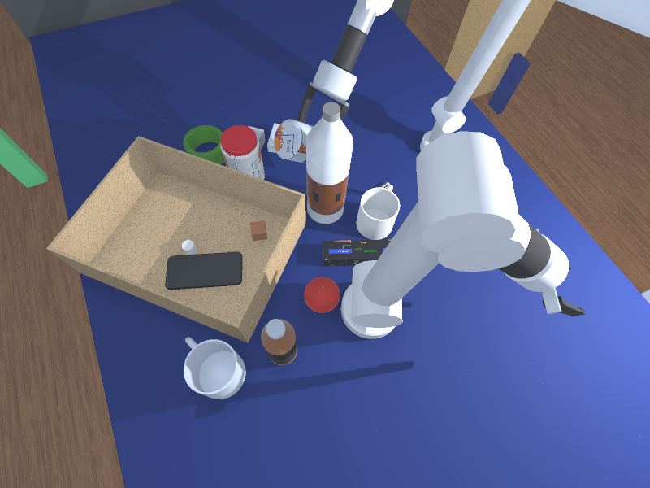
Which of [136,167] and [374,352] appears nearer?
[374,352]

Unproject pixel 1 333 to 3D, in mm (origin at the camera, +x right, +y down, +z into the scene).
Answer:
(-1427, 396, 1686)

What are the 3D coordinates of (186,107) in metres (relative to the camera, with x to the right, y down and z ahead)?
(-0.380, -0.374, 1.050)

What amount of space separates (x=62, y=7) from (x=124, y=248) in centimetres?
83.5

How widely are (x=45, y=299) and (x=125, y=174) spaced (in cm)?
131.8

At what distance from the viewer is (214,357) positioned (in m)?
0.750

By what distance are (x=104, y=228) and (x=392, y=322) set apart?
646 millimetres

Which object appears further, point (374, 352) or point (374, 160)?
point (374, 160)

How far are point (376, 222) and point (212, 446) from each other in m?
0.529

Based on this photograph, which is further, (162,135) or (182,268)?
(162,135)

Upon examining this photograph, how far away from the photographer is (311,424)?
0.706 m

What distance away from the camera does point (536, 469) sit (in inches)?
26.95

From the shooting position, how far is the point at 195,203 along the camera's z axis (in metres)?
0.909

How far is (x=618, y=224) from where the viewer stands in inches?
80.54

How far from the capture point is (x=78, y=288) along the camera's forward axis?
5.877 feet

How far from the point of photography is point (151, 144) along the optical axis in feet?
2.770

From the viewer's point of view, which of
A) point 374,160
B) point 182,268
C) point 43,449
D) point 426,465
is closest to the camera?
point 426,465

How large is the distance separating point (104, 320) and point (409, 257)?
2.101ft

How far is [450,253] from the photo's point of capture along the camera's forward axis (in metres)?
0.434

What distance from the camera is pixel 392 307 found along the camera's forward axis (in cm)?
66.8

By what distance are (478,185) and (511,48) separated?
2287 millimetres

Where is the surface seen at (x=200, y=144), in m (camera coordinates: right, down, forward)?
(-0.324, -0.258, 0.993)

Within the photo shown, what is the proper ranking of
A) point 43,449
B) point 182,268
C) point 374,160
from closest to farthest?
1. point 182,268
2. point 374,160
3. point 43,449
